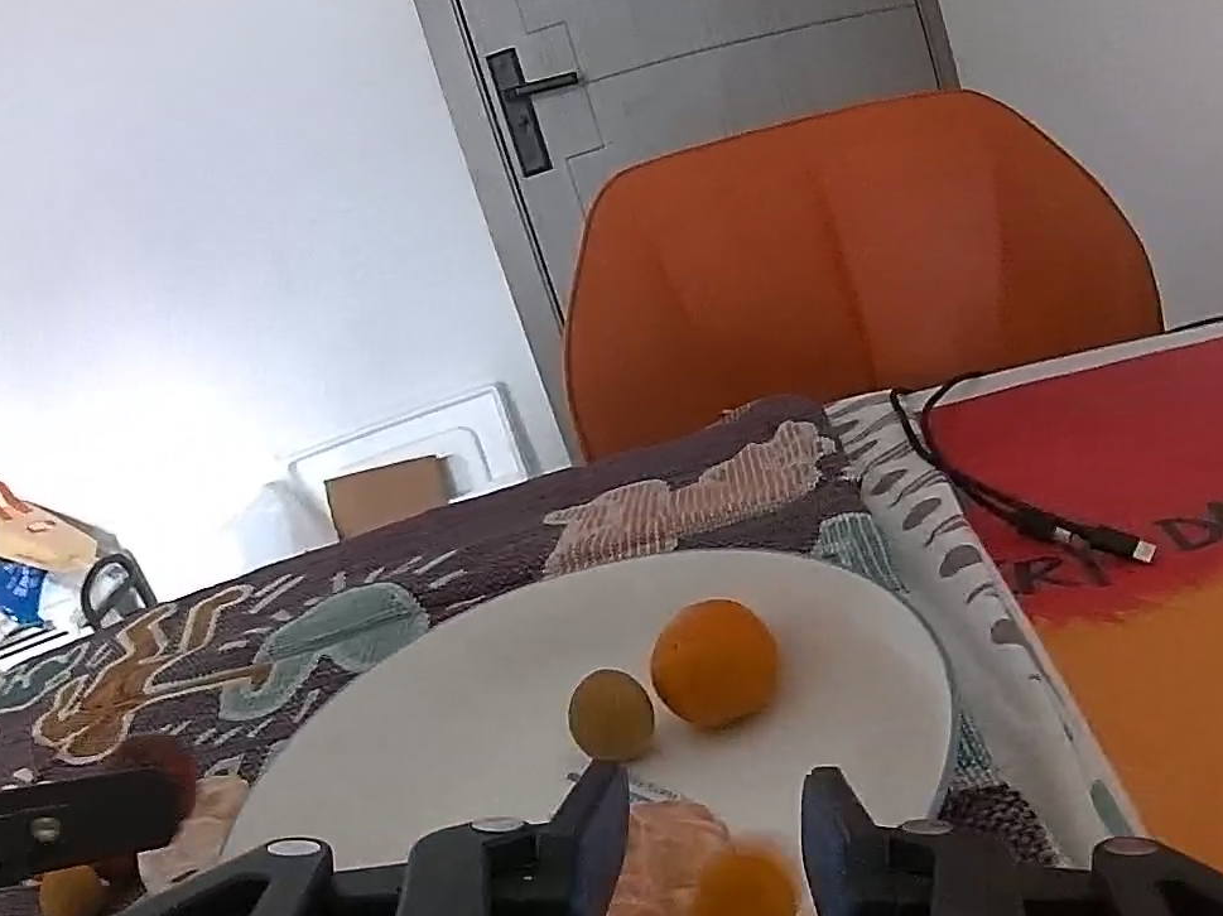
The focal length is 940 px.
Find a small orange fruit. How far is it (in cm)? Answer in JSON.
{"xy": [718, 656], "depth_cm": 26.7}
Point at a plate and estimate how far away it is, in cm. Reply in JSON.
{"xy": [444, 736], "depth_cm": 29.6}
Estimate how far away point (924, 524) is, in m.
0.346
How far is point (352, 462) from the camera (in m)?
1.721
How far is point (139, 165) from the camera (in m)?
1.454
